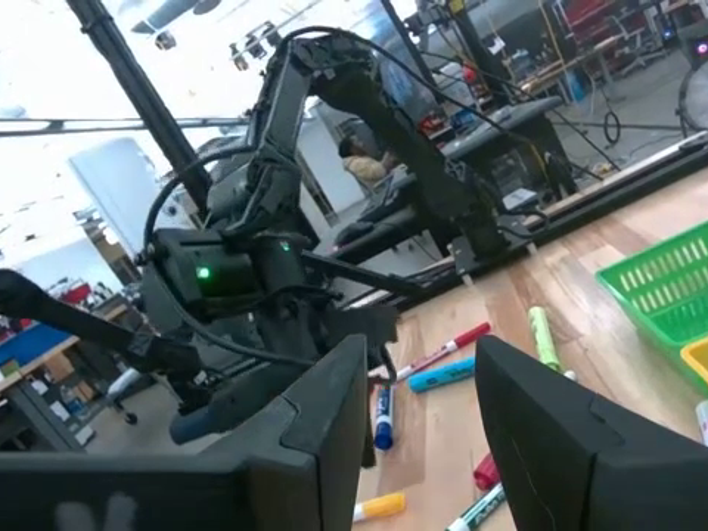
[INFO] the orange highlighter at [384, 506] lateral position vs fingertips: 0.4 cm to the left
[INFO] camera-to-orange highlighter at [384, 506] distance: 37.8 cm
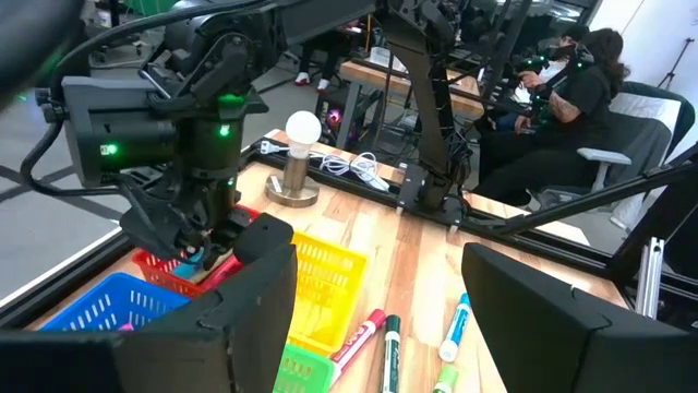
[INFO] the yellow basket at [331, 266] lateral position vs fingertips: 3.8 cm to the left
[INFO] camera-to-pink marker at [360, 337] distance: 39.6 cm
